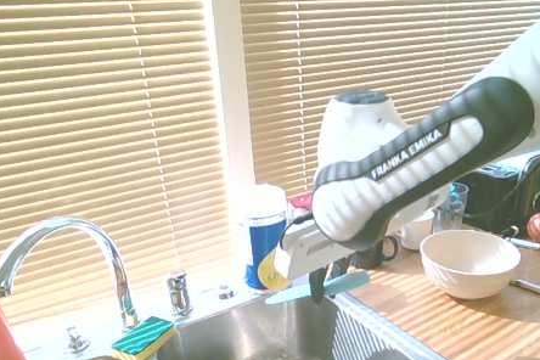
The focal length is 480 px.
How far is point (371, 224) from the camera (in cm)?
49.3
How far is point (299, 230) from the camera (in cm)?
65.2
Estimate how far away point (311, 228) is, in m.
0.66
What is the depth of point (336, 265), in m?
0.76
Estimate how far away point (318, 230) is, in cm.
65.9
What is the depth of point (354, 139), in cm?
58.2
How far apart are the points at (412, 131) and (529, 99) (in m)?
0.10
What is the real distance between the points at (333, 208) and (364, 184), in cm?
4.5
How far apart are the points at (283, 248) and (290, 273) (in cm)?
3.6
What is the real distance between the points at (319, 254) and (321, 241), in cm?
2.2
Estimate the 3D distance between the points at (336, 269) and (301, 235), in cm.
14.1
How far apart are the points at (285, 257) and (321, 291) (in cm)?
12.6
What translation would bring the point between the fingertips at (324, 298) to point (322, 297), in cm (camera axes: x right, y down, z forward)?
-0.4, -0.6, -2.6
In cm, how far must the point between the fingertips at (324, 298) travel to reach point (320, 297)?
3.0
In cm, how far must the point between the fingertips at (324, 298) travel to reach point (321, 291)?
4.3
